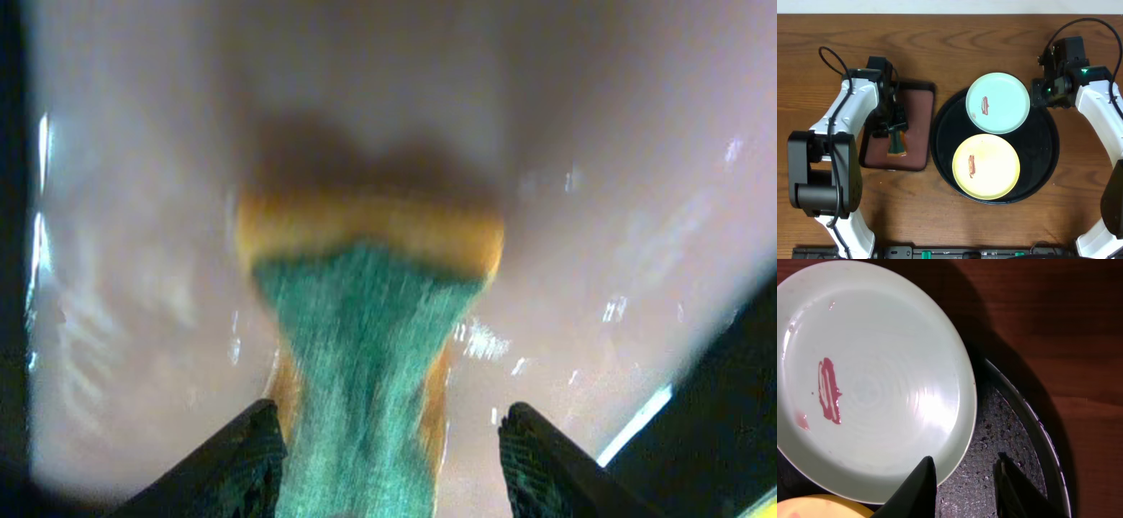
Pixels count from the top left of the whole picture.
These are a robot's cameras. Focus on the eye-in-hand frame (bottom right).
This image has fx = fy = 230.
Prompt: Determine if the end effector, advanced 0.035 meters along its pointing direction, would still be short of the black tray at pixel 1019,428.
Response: yes

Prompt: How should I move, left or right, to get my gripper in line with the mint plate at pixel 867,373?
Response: left

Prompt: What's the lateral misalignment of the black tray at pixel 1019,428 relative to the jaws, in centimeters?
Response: 4.8 centimeters right

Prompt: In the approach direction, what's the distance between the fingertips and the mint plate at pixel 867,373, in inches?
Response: approx. 4.0 inches

